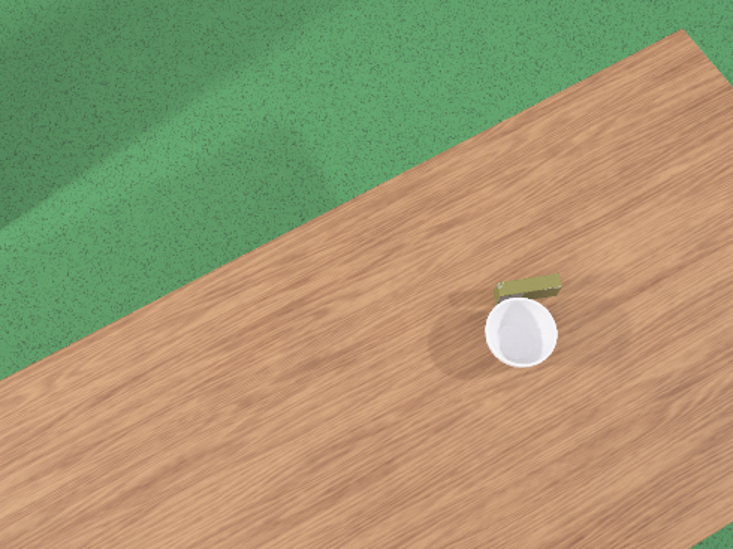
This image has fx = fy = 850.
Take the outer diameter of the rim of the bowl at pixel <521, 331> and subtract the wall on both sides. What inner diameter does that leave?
roughly 8.5 centimeters
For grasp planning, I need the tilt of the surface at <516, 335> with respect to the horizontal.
roughly 0 deg
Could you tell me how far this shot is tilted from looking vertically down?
roughly 19 deg
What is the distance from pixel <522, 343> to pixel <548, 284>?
roughly 8.6 centimeters
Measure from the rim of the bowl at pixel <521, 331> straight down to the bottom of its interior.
roughly 4.6 centimeters
